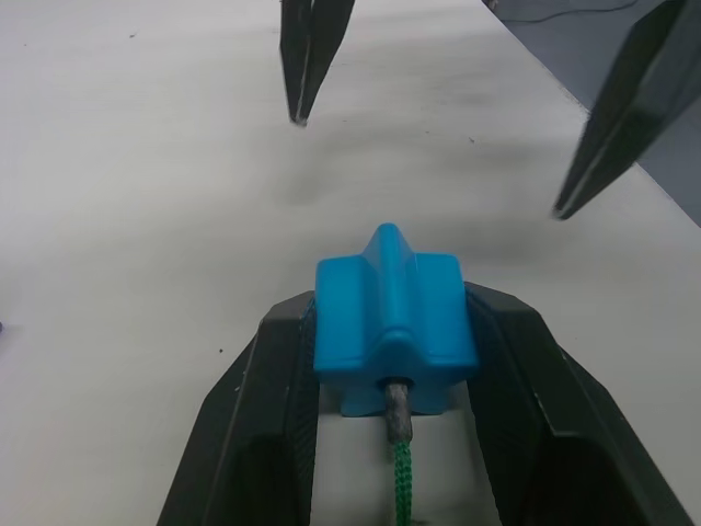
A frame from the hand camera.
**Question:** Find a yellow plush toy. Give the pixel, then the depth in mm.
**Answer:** I don't see a yellow plush toy.

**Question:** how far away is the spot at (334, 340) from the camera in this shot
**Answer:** Somewhere near 81 mm.

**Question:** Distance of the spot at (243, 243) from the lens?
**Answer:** Somewhere near 132 mm.

